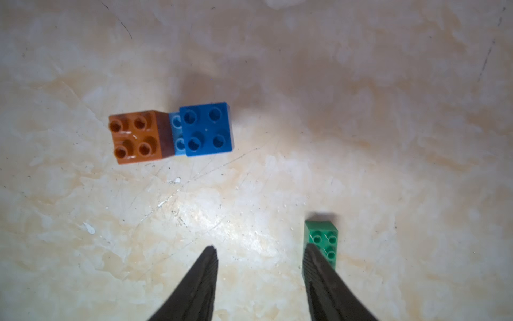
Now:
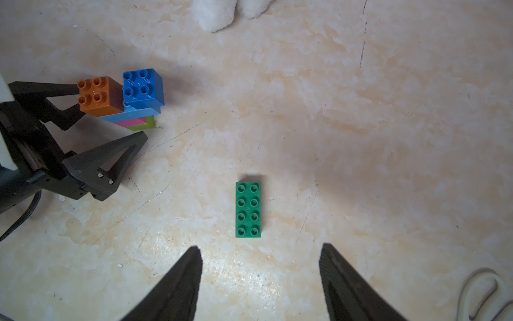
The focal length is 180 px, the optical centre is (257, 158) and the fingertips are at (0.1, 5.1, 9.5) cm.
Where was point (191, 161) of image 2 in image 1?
[248, 195]
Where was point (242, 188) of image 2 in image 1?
[318, 237]
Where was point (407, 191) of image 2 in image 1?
[494, 237]
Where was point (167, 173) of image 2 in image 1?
[219, 207]
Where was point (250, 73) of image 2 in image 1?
[330, 79]
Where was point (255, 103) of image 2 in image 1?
[333, 123]
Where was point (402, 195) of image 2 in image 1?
[487, 242]
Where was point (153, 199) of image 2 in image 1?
[204, 236]
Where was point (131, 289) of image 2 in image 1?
out of view
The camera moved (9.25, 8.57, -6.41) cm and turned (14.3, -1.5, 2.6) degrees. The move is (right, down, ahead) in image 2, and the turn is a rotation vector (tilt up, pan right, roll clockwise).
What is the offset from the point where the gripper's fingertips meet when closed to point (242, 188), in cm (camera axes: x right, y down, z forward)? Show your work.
Same point in image 1: (318, 237)
Lens distortion: small
Corrected for the turn = (318, 237) rotated by (-14.3, 1.5, -2.6) degrees = (339, 296)
Disparity in y = 296 − 188 = 108 px
Pixels from centre = 296 − 158 = 138 px
Depth = (focal length × move down − pixels from centre × move ahead) ÷ disparity = (180 × 8.57 − 138 × (-6.41)) ÷ 108 = (1542.6 − (-884.58)) ÷ 108 = 2427.18 ÷ 108 = 22.5 cm
Right of the camera ≈ -1.8 cm
Down from the camera ≈ 3.5 cm
Offset = (right, down, depth) − fingertips = (-1.8, 3.5, 22.5) − (0.1, 5.1, 9.5) = (-1.9, -1.6, 13.0) cm
Between the fingers? no
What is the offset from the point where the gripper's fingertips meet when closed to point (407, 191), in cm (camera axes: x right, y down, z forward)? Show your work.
Same point in image 1: (494, 237)
Lens distortion: small
Corrected for the turn = (494, 237) rotated by (-14.3, 1.5, -2.6) degrees = (552, 289)
Disparity in x = 552 − 407 = 145 px
Pixels from centre = 552 − 257 = 295 px
Depth = (focal length × move right − pixels from centre × move ahead) ÷ disparity = (180 × 9.25 − 295 × (-6.41)) ÷ 145 = (1665 − (-1890.95)) ÷ 145 = 3555.95 ÷ 145 = 24.5 cm
Right of the camera ≈ 20.5 cm
Down from the camera ≈ 4.2 cm
Offset = (right, down, depth) − fingertips = (20.5, 4.2, 24.5) − (0.1, 5.1, 9.5) = (20.4, -0.9, 15.0) cm
Between the fingers? no
